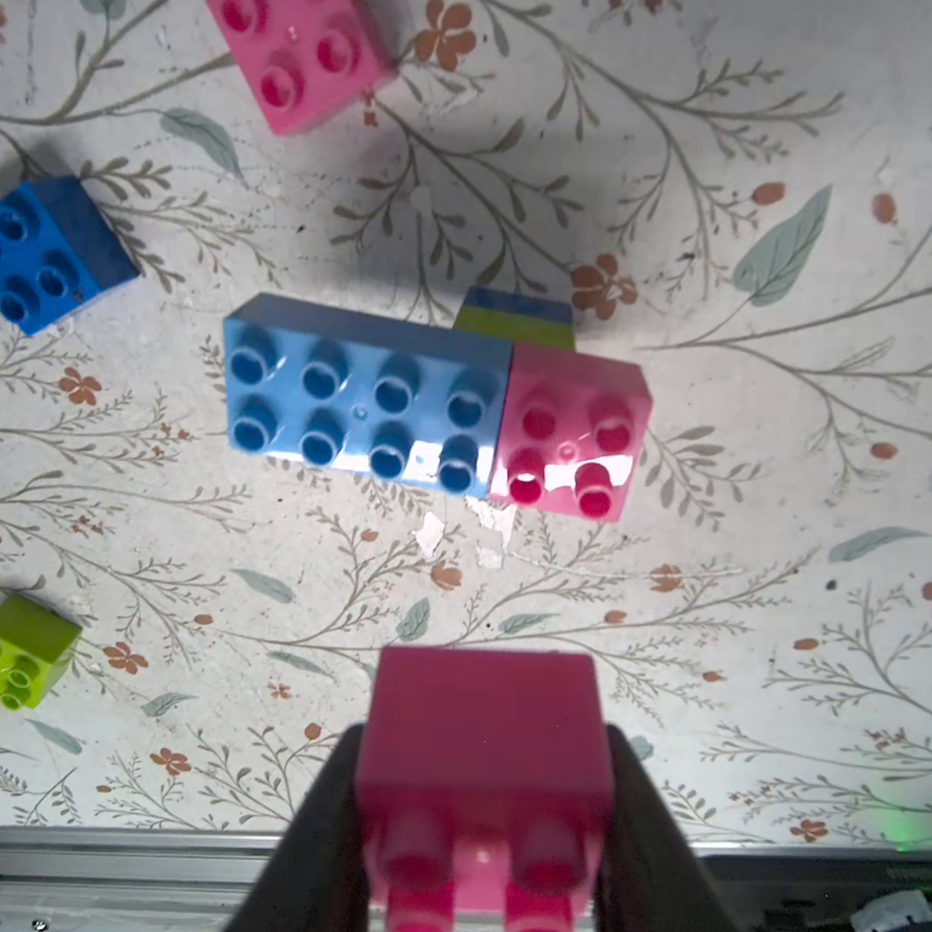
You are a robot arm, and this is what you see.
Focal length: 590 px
Prompt: Where does the pink square at x=287, y=7 sit relative to the end effector, in its frame, along all three axes? Give it in cm. Return JSON. Use signs: + is left and down and forward.
Response: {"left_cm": 4.8, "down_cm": -10.6, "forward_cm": 10.0}

Prompt: Compute the lateral displacement of the dark blue lego brick at x=40, y=247 from the center of the fingertips. Give it in cm. Return JSON. Positive means left.
Response: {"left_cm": 12.8}

Prompt: How far should the fingers shift up or down, in the wrist frame, to be in line with the dark blue lego brick at x=40, y=247? Give it in cm. Return JSON. Positive means down.
Response: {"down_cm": -5.4}

Prompt: fingers to the pink brick at x=482, y=770 how far
Give it in cm. Return JSON.
Response: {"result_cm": 2.4}

